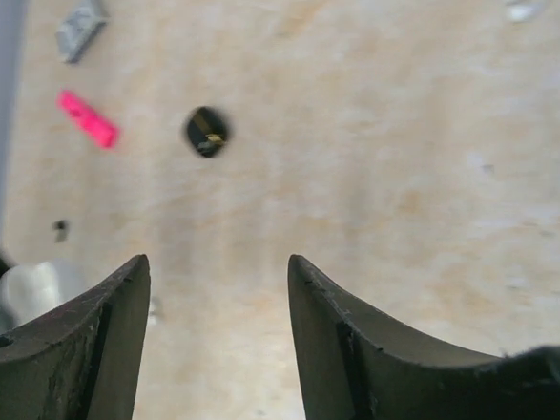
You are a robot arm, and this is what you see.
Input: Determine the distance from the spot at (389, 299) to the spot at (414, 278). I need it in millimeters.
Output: 25 millimeters
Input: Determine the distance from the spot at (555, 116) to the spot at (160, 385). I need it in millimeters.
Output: 431 millimeters
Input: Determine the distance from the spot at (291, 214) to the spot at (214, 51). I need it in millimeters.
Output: 207 millimeters
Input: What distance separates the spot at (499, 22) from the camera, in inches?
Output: 12.3 inches
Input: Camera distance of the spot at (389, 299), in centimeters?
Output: 33.3 centimeters
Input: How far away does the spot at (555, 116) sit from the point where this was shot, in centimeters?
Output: 29.1 centimeters
